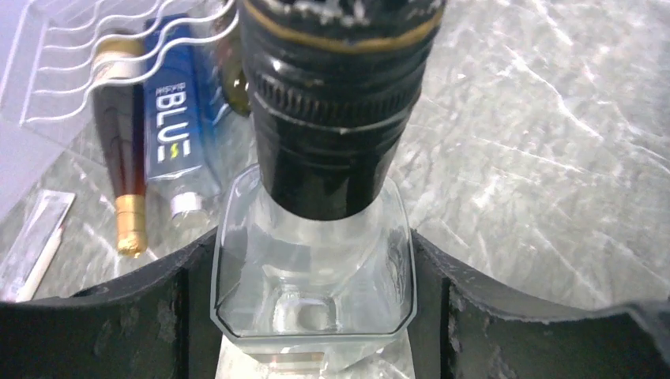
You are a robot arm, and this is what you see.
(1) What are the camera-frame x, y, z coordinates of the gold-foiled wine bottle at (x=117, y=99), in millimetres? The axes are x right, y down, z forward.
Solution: (-268, -115, 418)
